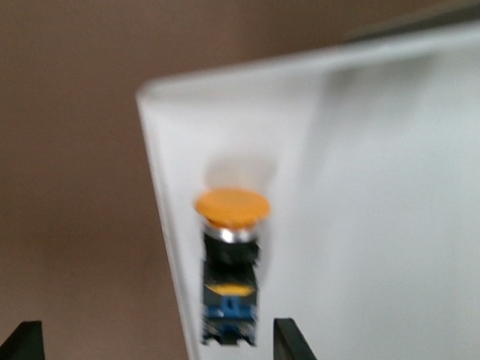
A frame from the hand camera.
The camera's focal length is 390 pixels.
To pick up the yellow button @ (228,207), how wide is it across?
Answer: 2.4 centimetres
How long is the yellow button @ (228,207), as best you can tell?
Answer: 4.5 centimetres
